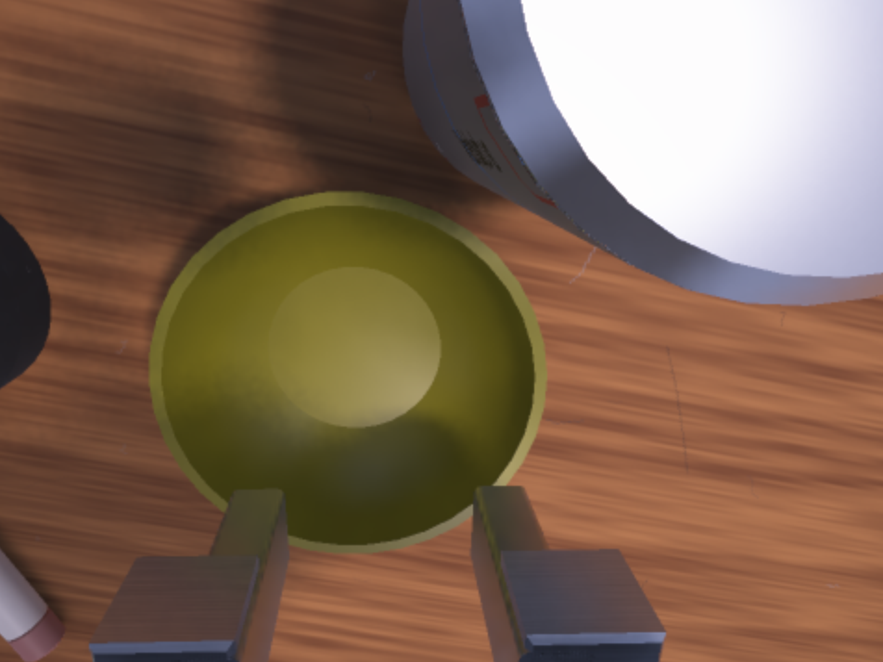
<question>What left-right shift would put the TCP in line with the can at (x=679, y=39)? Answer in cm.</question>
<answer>2.5 cm to the right</answer>
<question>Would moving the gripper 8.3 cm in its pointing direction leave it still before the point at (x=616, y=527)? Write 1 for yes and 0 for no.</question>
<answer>0</answer>
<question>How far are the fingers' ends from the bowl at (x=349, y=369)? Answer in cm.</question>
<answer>5.4 cm</answer>
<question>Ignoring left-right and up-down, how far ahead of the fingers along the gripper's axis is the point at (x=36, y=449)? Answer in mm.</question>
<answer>55 mm</answer>
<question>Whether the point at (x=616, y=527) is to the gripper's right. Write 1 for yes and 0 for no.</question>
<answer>1</answer>
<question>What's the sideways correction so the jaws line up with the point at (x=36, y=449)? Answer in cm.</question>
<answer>11.1 cm to the left</answer>
